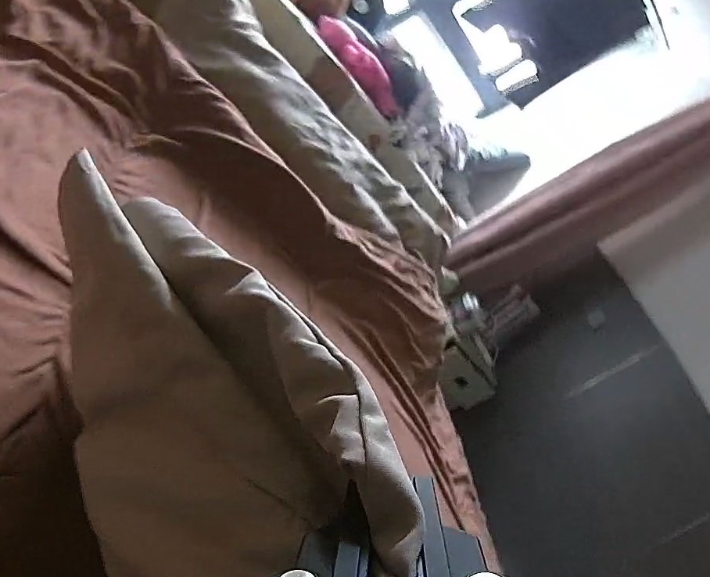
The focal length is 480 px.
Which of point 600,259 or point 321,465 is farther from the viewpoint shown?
point 600,259

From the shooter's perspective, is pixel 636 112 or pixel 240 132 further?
pixel 636 112

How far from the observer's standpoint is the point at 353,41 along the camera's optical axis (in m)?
1.59

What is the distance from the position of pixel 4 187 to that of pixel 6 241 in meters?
0.07

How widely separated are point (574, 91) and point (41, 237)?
2.38m

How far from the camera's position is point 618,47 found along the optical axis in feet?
5.71

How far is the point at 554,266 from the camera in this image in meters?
1.91

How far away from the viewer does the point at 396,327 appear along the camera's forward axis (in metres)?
0.98

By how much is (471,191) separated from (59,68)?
182.6cm

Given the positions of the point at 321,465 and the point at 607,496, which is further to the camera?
the point at 607,496

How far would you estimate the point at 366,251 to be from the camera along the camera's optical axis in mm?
963

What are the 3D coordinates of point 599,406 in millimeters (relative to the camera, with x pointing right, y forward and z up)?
(905, 1565, -418)

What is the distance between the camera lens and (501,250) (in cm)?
177.9

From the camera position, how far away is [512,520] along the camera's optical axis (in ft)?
4.95

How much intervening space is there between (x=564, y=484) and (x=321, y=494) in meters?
1.68

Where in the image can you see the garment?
[228, 369]

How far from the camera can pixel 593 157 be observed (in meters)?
1.71

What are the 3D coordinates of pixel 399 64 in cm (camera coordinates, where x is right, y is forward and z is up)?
(15.4, 165.8, 85.1)
